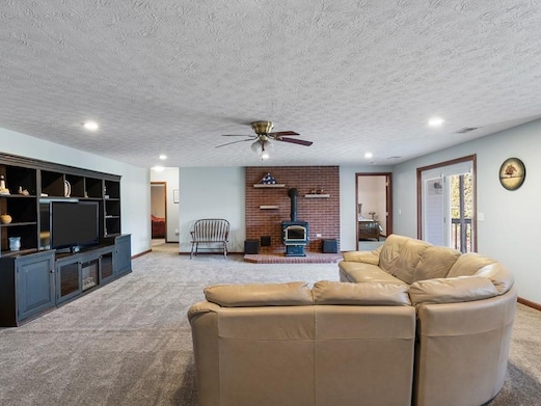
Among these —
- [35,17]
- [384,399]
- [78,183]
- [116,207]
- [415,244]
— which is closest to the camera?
[35,17]

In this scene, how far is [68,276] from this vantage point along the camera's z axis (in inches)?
154

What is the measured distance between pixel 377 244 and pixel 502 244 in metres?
4.72

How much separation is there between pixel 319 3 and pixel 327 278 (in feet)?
14.8

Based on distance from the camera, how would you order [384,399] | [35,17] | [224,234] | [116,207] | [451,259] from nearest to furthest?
[35,17] < [384,399] < [451,259] < [116,207] < [224,234]

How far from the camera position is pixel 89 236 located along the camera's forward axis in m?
4.66

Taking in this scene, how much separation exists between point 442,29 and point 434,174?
4897 millimetres

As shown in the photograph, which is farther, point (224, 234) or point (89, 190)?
point (224, 234)

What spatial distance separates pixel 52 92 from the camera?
2.49 metres

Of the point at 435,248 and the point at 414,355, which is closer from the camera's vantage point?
the point at 414,355

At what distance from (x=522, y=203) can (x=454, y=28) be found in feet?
10.4

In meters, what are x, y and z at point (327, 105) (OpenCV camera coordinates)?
(0.56, -0.97, 2.99)

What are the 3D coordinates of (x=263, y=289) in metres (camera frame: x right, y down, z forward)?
(-0.05, 0.52, 1.80)

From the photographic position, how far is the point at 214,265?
6354 mm

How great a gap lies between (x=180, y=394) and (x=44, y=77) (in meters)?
2.49

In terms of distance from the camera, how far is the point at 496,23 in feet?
5.40

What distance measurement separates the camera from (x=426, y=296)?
5.82 feet

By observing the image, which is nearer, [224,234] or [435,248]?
[435,248]

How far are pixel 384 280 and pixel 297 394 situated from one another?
2013 mm

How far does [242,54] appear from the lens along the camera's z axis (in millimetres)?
1924

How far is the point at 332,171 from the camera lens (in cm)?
780

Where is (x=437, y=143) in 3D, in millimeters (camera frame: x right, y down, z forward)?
(2761, -983, 5072)

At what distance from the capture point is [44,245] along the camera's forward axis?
382 cm
